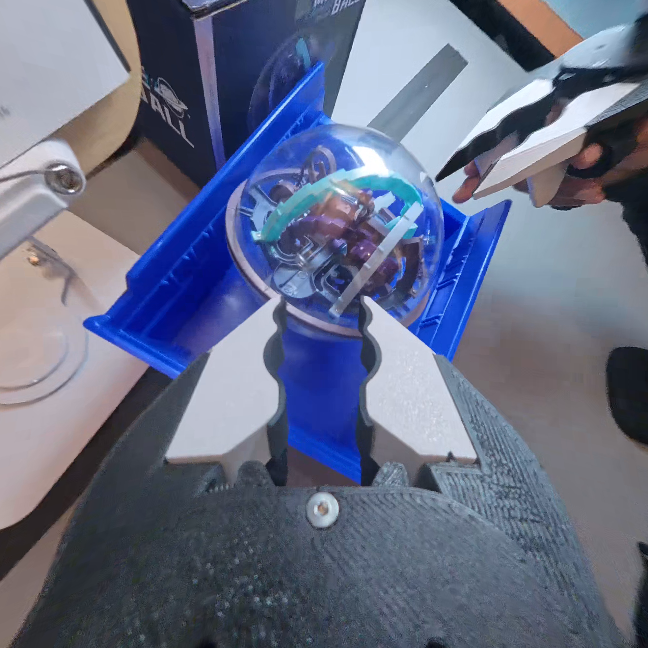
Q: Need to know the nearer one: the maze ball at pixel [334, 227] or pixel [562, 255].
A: maze ball at pixel [334, 227]
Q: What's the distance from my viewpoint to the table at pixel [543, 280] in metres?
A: 0.385
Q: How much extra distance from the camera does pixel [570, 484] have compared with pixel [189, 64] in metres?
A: 0.159
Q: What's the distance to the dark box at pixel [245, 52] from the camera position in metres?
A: 0.175
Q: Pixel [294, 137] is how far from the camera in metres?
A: 0.172
